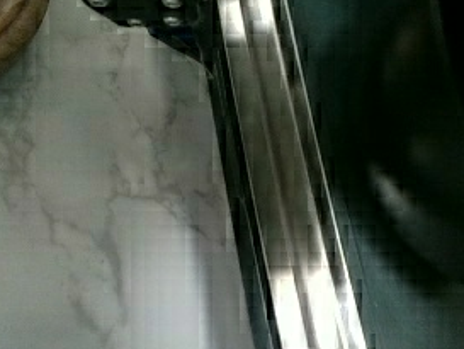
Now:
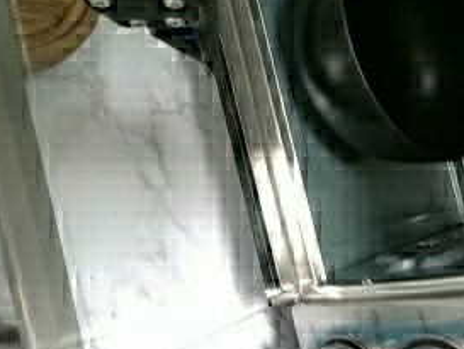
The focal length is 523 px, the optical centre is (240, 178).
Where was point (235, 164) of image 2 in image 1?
[241, 290]
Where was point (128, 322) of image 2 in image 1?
out of view
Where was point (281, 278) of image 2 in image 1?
out of view
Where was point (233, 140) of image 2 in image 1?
[241, 248]
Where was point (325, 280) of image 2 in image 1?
out of view
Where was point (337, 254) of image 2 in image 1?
out of view
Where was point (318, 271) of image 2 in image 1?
out of view
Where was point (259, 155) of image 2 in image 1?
[284, 278]
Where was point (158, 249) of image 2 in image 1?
out of view
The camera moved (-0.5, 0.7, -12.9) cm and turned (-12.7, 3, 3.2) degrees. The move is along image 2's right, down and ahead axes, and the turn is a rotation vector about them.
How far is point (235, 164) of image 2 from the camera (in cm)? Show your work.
In image 1: (241, 290)
Lens distortion: small
With the camera's turn undone = (241, 290) rotated by (12.7, -3, -3.2) degrees = (217, 173)
Disparity in x = 217 − 235 = -18 px
Pixels from centre = 217 − 240 = -23 px
Depth = (focal length × move right − pixels from centre × move ahead) / disparity = (523 × (-0.5) − (-23) × (-12.9)) / (-18) = (-261.5 − 296.7) / (-18) = -558.2 / (-18) = 31.0 cm
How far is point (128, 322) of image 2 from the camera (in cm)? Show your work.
In image 1: out of view, so can't triangulate
Depth ≈ 28.5 cm
